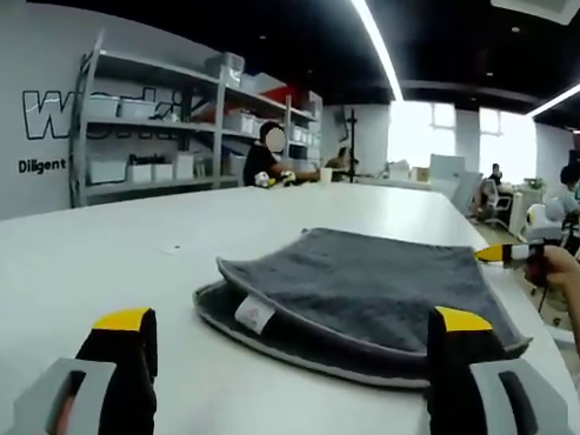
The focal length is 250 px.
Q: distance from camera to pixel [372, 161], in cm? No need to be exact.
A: roughly 594 cm
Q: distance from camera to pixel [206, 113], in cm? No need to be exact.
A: roughly 299 cm
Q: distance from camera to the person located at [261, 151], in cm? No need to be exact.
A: roughly 223 cm
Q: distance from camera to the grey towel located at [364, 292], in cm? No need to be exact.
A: roughly 24 cm
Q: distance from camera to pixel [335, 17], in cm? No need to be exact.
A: roughly 243 cm
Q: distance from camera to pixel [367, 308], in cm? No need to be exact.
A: roughly 21 cm
